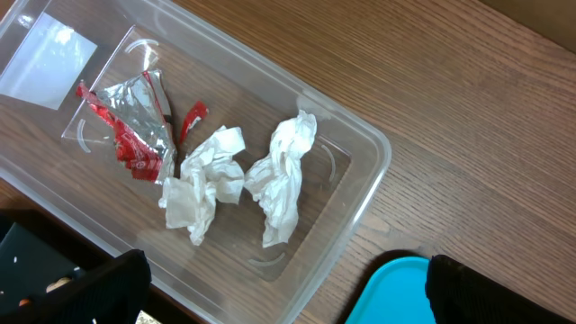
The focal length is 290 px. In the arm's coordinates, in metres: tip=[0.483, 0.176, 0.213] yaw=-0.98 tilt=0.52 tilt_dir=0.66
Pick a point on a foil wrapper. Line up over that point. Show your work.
Foil wrapper: pixel (130, 104)
Where the gripper would land: (295, 211)
Gap right in the picture ≈ -0.176 m
Gap up in the picture ≈ 0.109 m
Picture right, in the arm's axes = (cos(yaw), sin(yaw)) = (cos(-0.98), sin(-0.98)) = (0.557, -0.830)
Picture up, in the arm's axes = (-sin(yaw), cos(yaw)) = (0.830, 0.557)
Move = gap right × picture right + gap up × picture up = -0.176 × (0.557, -0.830) + 0.109 × (0.830, 0.557) = (-0.008, 0.207) m
Target = tip + move = (0.483, 0.176) + (-0.008, 0.207) = (0.475, 0.383) m
Distance to move = √((-0.008)² + 0.207²) = 0.207 m
Lined up before the move (within 0.02 m)? 0.207 ≥ 0.02, so no
